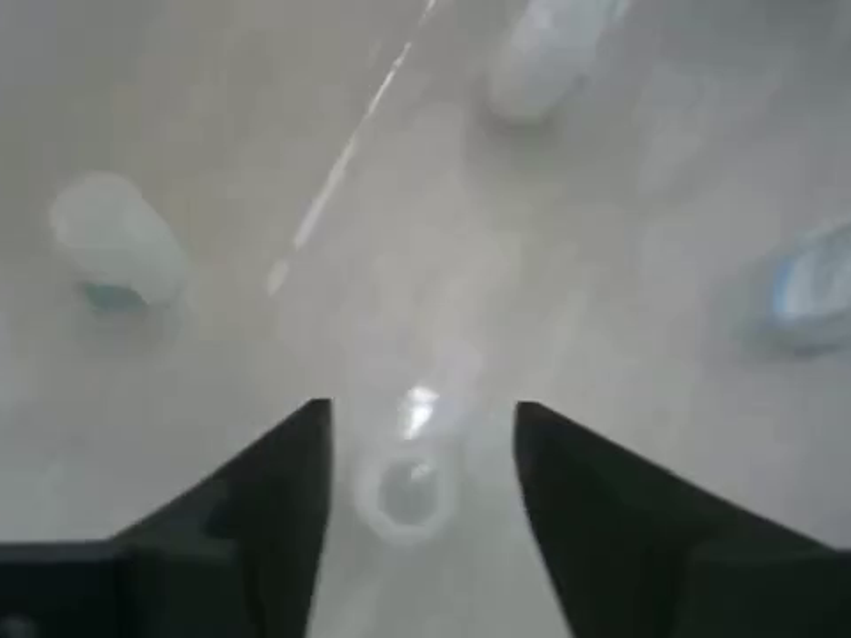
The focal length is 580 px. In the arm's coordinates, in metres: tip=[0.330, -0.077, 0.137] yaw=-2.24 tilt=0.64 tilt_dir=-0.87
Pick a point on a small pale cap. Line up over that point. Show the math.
Small pale cap: pixel (406, 491)
Going straight down, the gripper lands at: (354, 456)
Offset right in the image ≈ 0.021 m
Offset up in the image ≈ -0.014 m
Image right, in the arm's axes = (cos(yaw), sin(yaw)) = (cos(-2.24), sin(-2.24)) = (-0.620, -0.784)
Image up, in the arm's axes = (-sin(yaw), cos(yaw)) = (0.784, -0.620)
Move = offset right × image right + offset up × image up = 0.021 × (-0.620, -0.784) + (-0.014) × (0.784, -0.620) = (-0.024, -0.008) m
Target = tip + move = (0.330, -0.077) + (-0.024, -0.008) = (0.306, -0.085) m
Length of the move = √((-0.024)² + (-0.008)²) = 0.025 m
Lined up to begin with (within 0.02 m)? 0.025 ≥ 0.02, so no
